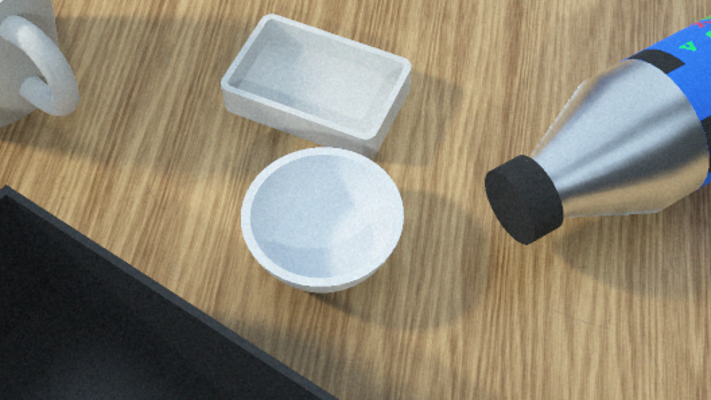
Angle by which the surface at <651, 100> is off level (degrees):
5
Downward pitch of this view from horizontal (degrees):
58
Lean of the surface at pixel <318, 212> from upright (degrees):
90
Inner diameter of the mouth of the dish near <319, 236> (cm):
5.3
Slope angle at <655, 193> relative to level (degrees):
80
